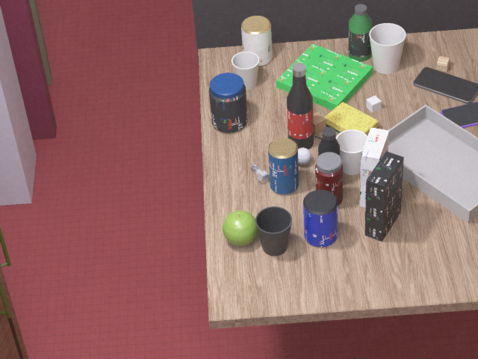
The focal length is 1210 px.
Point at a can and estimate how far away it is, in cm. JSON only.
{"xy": [283, 166], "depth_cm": 267.0}
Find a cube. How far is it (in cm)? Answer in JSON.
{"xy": [373, 104], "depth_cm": 289.9}
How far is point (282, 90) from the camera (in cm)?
299.3
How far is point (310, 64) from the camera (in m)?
3.02
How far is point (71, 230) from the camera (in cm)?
387.2
